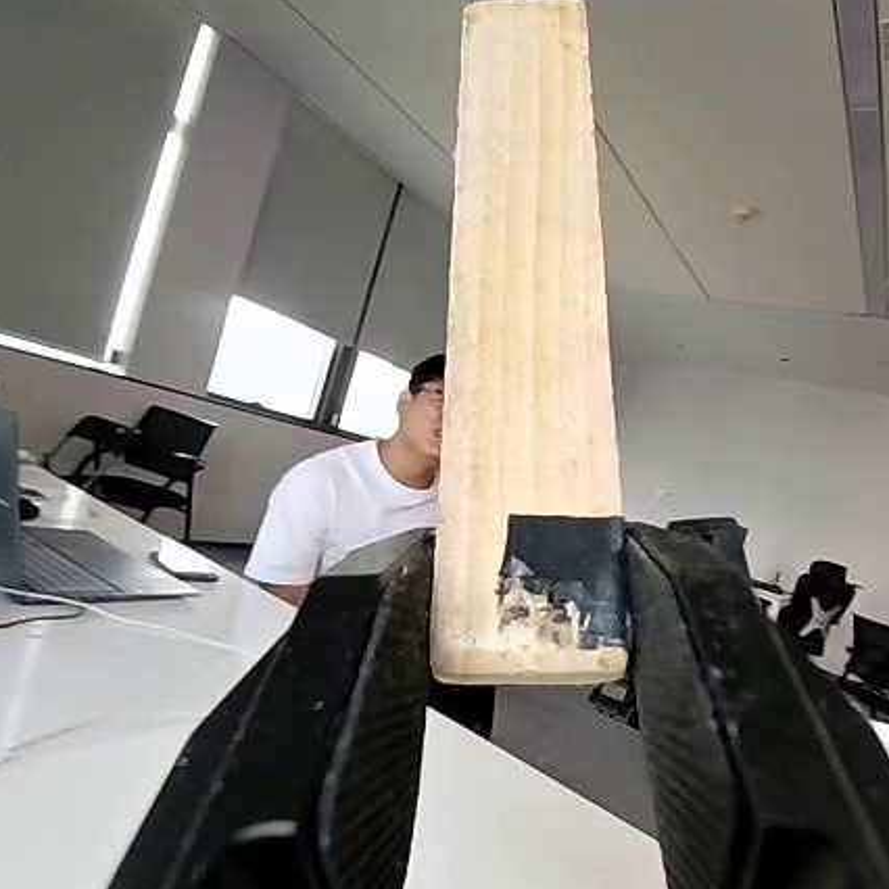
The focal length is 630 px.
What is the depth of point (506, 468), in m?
0.101
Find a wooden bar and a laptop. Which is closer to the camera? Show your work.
Wooden bar: pixel (529, 274), depth: about 11.5 cm
Laptop: pixel (3, 485), depth: about 75.4 cm
Depths: 11.5 < 75.4
Answer: wooden bar
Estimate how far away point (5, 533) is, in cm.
76.3
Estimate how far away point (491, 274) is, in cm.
11.5
